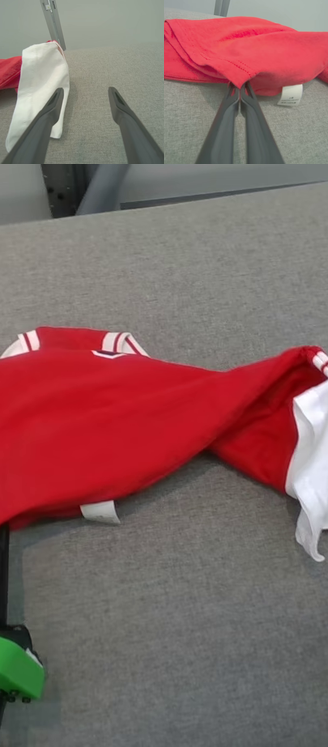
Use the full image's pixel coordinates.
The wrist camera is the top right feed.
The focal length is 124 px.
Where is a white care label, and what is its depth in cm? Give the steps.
Pixel: (291, 95)
Opposite edges: (281, 95), (302, 95)
Size in the image = 302 - 281 = 21 px
Physical size ≈ 2.4 cm
Distance = focal length · physical size / size in the image = 124 · 2.4 / 21 = 14.2 cm
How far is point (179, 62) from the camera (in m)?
0.14
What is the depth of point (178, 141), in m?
0.10
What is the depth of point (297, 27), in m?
0.79
